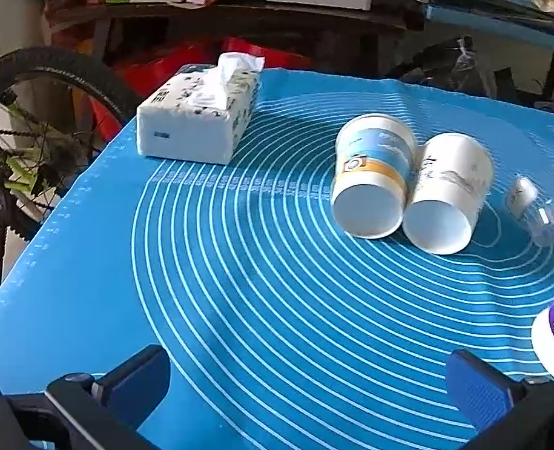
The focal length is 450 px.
the point at x=129, y=399 distance from lens - 0.113 meters
the point at x=486, y=412 depth from viewpoint - 0.108 meters
the point at x=274, y=294 depth value - 0.272 meters
viewer distance to the point at x=236, y=200 - 0.349 meters
straight-line distance the point at x=506, y=178 to the point at x=274, y=294 - 0.286 meters
